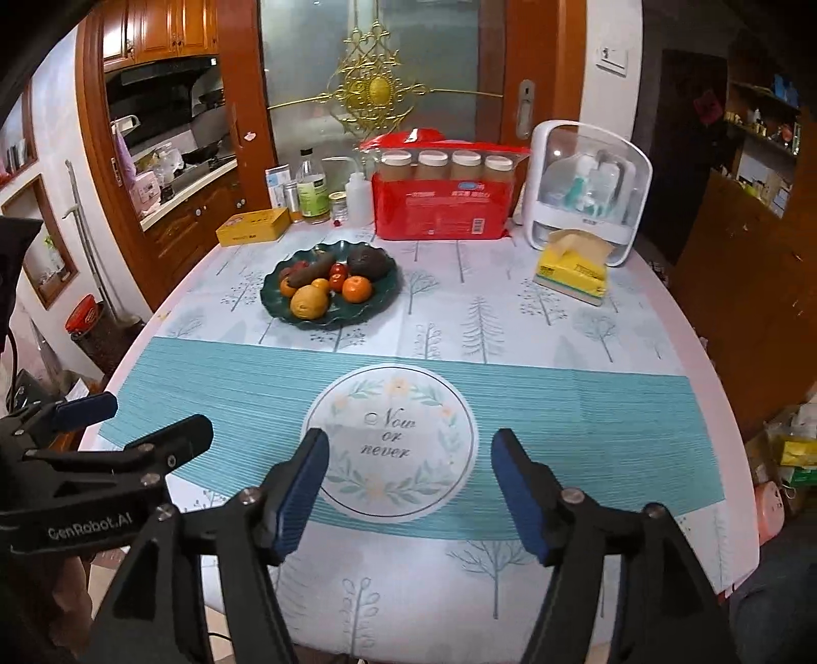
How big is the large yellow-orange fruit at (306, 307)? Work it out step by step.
Real size: about 5.4 cm
Endpoints: (301, 319), (317, 286)
Size in the image = sqrt((317 - 301)^2 + (319 - 286)^2) = 37 px
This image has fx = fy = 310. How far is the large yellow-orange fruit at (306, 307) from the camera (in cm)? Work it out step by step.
Depth = focal length * real size / size in the image = 310 * 5.4 / 37 = 45.2 cm
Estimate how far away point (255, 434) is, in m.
0.34
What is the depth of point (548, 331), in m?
0.45
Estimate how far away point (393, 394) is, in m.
0.38
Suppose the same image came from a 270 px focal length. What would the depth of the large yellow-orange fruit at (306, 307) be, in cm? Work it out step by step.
Depth = focal length * real size / size in the image = 270 * 5.4 / 37 = 39.4 cm
